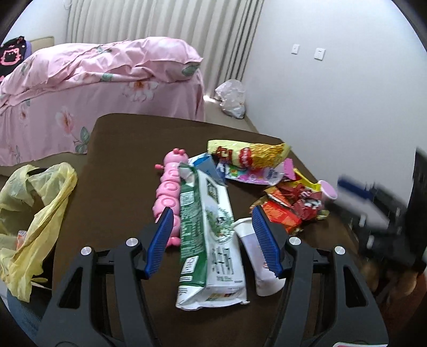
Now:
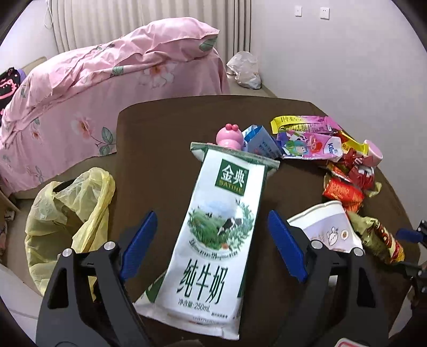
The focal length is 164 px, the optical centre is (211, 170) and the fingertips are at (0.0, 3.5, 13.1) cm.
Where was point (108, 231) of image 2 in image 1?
[63, 217]
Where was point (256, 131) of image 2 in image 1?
[204, 159]
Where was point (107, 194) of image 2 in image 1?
[68, 187]
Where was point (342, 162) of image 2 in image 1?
[288, 194]
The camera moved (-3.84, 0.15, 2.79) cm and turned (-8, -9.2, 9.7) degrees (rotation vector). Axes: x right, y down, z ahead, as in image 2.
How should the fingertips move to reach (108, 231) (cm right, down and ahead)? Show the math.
Match in image 1: (63, 217)
Lens distortion: too large to triangulate
Depth ~ 13.7 cm
Right of the camera ~ -10.7 cm
Down from the camera ~ 6.4 cm
From the fingertips = (right, down, depth) - fingertips = (-10.7, 6.4, 13.7) - (0.0, 3.5, 13.1) = (-10.7, 2.9, 0.6) cm
Between the fingers? no
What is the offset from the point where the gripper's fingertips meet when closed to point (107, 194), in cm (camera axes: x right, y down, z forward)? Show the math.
Match in image 1: (68, 187)
Lens distortion: too large to triangulate
Depth ~ 15.1 cm
Right of the camera ~ -11.4 cm
Down from the camera ~ 2.6 cm
From the fingertips = (right, down, depth) - fingertips = (-11.4, 2.6, 15.1) - (0.0, 3.5, 13.1) = (-11.4, -0.9, 2.0) cm
Between the fingers? no
